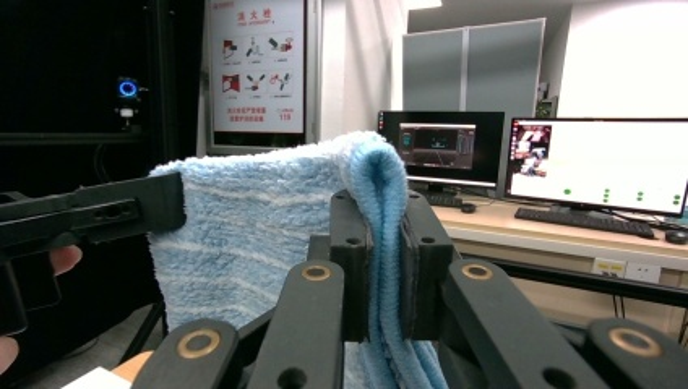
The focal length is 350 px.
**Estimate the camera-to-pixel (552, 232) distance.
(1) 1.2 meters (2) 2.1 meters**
1

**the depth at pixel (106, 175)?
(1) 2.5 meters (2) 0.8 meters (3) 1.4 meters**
3

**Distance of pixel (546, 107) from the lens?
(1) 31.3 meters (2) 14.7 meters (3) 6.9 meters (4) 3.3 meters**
4

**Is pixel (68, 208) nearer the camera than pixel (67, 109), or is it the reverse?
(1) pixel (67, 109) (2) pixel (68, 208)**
2

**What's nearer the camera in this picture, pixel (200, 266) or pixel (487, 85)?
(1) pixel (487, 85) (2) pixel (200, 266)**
2

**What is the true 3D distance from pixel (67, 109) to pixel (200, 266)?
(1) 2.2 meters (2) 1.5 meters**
2

